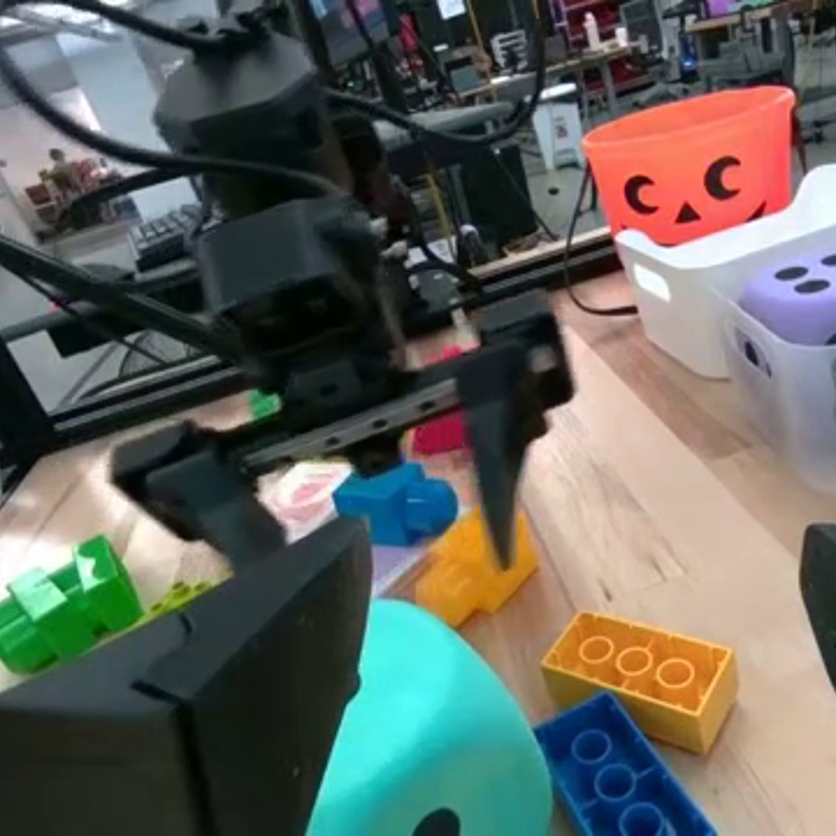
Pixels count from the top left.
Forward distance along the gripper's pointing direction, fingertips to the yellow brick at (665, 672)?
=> 12.4 centimetres.
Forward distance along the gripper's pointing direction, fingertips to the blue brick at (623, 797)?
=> 7.6 centimetres.
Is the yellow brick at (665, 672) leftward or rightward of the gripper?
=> Right.
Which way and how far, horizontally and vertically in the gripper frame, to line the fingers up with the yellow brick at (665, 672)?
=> Right: 4.0 centimetres, down: 12.1 centimetres.
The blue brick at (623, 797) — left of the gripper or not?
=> No.
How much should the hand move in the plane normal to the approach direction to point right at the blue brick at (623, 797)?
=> Right: 2.0 centimetres, down: 12.8 centimetres.
